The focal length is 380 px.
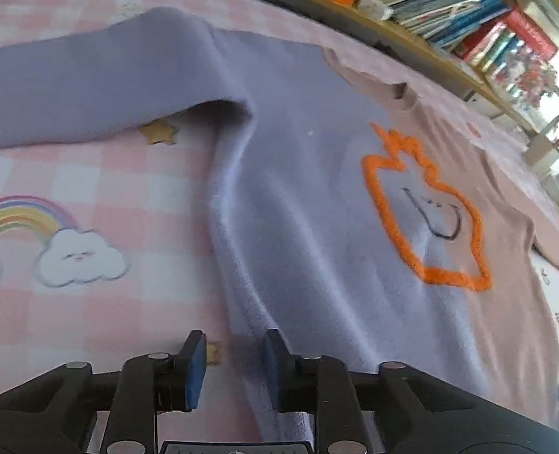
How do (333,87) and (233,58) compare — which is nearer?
(233,58)

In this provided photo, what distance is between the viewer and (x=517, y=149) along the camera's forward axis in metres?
0.688

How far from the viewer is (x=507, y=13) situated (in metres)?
0.595

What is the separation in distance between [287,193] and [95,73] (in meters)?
0.157

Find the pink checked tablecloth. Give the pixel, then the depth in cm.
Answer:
[35, 305], 13.7 cm

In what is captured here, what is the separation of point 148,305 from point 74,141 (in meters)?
0.111

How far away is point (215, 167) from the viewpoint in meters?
0.227

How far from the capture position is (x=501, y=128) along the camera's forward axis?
0.716 m

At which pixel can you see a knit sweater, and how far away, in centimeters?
[338, 204], 24.9 centimeters

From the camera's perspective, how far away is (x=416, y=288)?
0.225 m

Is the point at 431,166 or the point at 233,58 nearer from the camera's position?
the point at 233,58

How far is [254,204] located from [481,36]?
2.336 ft

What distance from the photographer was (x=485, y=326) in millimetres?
263

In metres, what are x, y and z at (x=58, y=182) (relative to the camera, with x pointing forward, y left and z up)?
(0.176, 0.117, 0.026)

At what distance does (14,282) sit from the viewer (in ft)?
0.451

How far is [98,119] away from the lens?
20.6 centimetres

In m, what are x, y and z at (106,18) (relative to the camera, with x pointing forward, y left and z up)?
(0.287, 0.154, 0.198)

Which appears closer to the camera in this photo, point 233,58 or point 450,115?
point 233,58

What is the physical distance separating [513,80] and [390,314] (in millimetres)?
770
